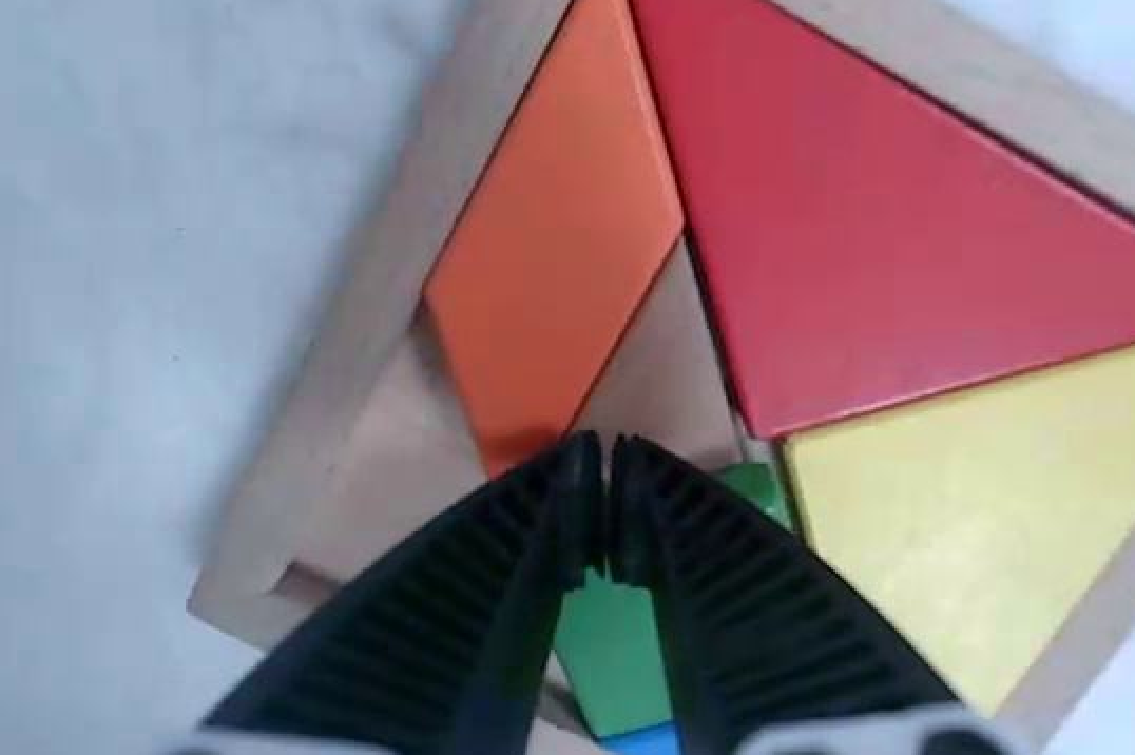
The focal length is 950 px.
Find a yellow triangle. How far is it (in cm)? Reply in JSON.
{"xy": [1005, 498], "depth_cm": 12.6}
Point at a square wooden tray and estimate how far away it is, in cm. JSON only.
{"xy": [374, 332], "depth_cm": 12.3}
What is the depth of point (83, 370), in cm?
12.6
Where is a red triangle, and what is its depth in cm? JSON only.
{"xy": [878, 245], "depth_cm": 11.8}
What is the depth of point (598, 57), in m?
0.112
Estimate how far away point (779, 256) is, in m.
0.118
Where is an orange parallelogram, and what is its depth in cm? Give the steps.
Position in the image: (551, 235)
Endpoints: (484, 177), (660, 269)
Apparent span = sqrt((660 - 484)^2 + (269 - 177)^2) = 199 px
True span: about 2.4 cm
Distance from the camera = focal length * true span / apparent span = 950 * 2.4 / 199 = 11.5 cm
